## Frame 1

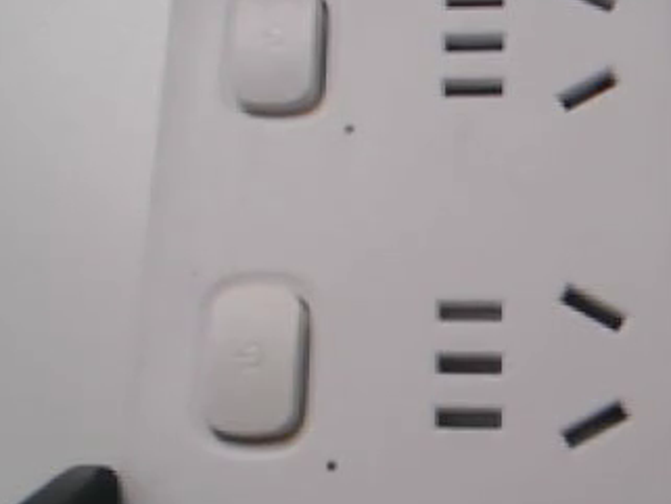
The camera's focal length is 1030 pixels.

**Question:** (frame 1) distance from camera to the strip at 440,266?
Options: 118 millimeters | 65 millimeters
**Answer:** 118 millimeters

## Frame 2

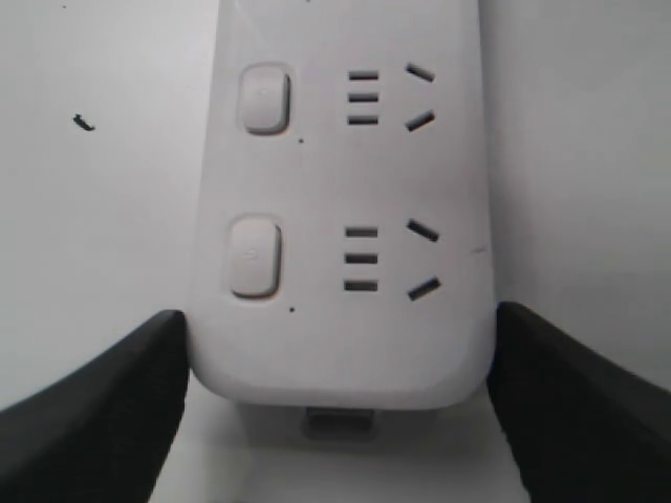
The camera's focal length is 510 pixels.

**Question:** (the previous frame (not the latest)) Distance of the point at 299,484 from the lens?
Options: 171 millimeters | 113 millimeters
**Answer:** 113 millimeters

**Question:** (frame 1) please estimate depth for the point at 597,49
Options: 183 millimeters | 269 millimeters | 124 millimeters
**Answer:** 124 millimeters

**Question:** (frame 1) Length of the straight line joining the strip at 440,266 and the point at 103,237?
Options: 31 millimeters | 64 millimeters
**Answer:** 64 millimeters

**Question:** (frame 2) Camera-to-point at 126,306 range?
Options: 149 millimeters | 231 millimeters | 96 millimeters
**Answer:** 149 millimeters

